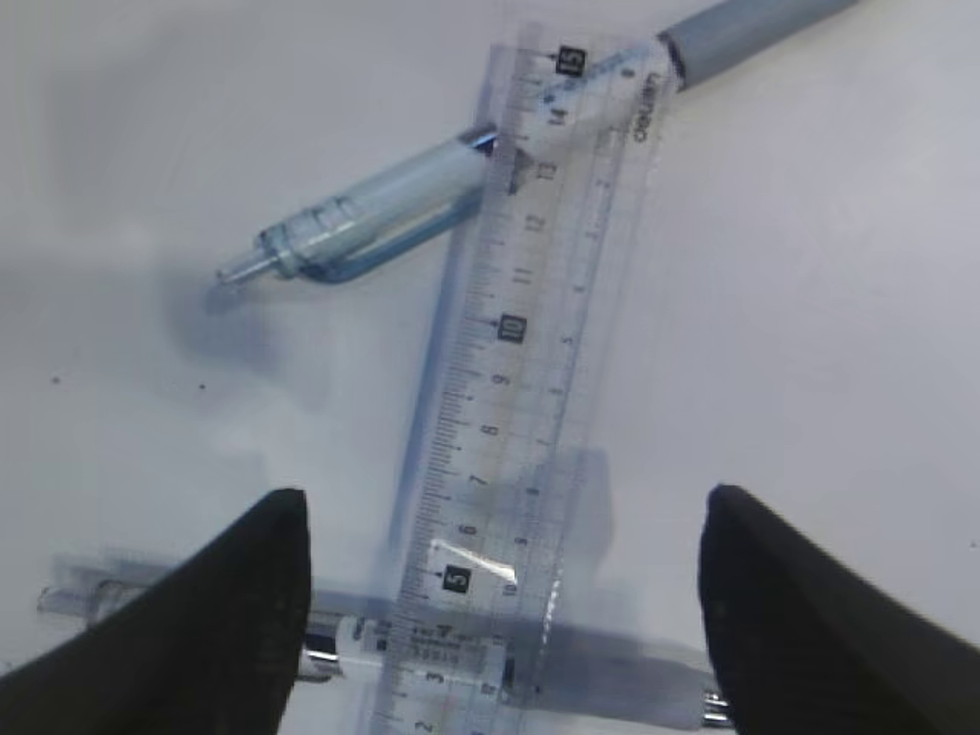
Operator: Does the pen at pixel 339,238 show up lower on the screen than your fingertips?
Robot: No
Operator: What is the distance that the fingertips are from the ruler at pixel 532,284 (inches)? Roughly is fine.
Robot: About 2 in
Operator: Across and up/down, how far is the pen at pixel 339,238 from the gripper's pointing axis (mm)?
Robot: Left by 31 mm, up by 40 mm
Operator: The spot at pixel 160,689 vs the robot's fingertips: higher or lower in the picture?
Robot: Lower
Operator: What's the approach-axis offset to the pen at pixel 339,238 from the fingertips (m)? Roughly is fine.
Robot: About 0.04 m
